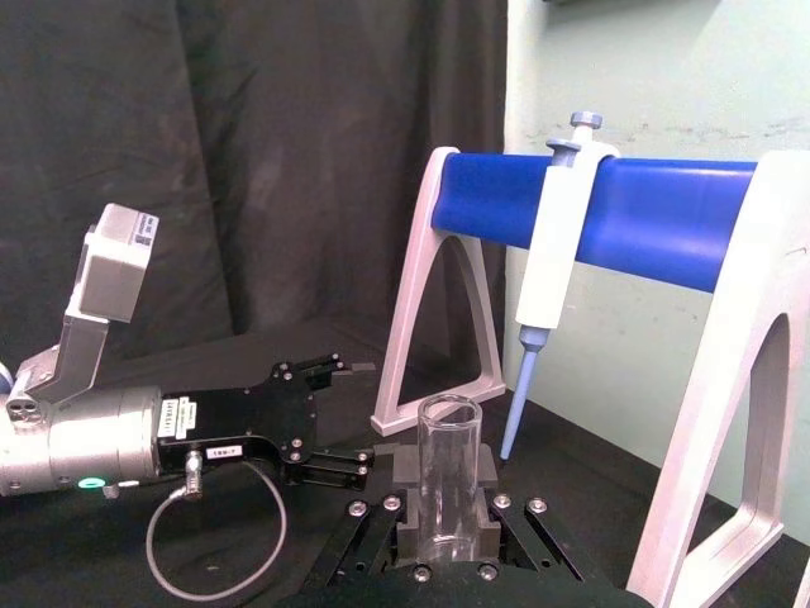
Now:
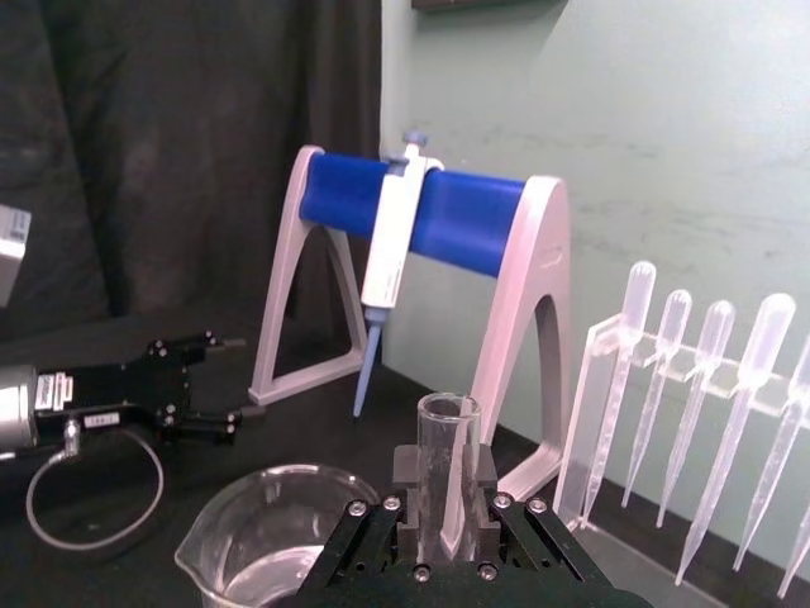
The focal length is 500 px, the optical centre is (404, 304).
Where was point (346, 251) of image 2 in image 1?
[480, 265]
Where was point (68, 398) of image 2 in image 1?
[191, 425]
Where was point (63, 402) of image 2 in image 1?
[186, 430]
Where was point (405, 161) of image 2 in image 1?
[576, 147]
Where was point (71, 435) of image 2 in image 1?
[193, 468]
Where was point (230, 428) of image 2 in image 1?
[363, 469]
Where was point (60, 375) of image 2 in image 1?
[183, 400]
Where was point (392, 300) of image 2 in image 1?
[555, 320]
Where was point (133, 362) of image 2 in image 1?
[257, 386]
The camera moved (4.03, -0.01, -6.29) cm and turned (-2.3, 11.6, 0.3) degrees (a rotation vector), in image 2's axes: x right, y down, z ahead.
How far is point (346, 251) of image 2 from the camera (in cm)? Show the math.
In image 1: (480, 265)
Lens distortion: small
Corrected for the turn = (480, 265) rotated by (2.3, -11.6, -0.3) degrees = (378, 245)
Disparity in x = 378 − 346 = 32 px
Pixels from centre = 378 − 404 = -26 px
Depth = (focal length × move right − pixels from centre × move ahead) ÷ disparity = (500 × 4.03 − (-26) × (-6.29)) ÷ 32 = (2015 − 163.54) ÷ 32 = 1851.46 ÷ 32 = 57.9 cm
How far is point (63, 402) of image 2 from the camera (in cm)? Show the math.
In image 1: (186, 430)
Lens distortion: small
Corrected for the turn = (186, 430) rotated by (2.3, -11.6, -0.3) degrees = (56, 424)
Disparity in y = 424 − 402 = 22 px
Pixels from centre = 424 − 304 = 120 px
Depth = (focal length × move down − pixels from centre × move ahead) ÷ disparity = (500 × (-0.01) − 120 × (-6.29)) ÷ 22 = (-5 − (-754.8)) ÷ 22 = 749.8 ÷ 22 = 34.1 cm
